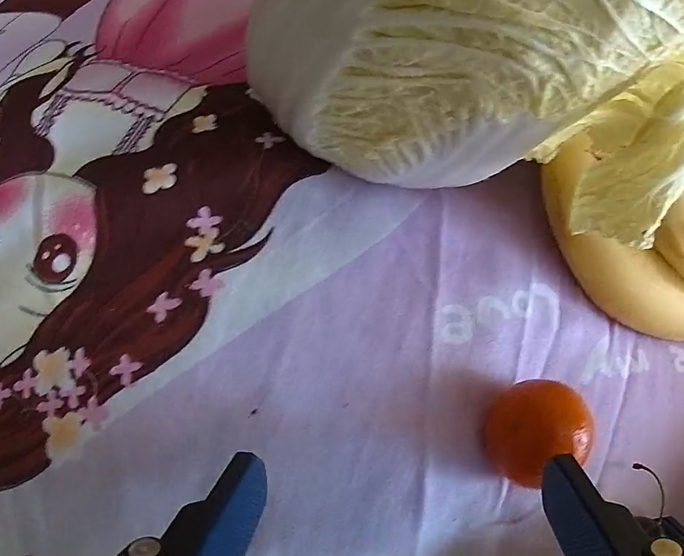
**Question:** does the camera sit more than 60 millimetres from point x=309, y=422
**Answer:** yes

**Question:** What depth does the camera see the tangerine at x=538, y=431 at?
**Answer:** about 121 millimetres

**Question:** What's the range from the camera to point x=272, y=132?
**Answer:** about 174 millimetres

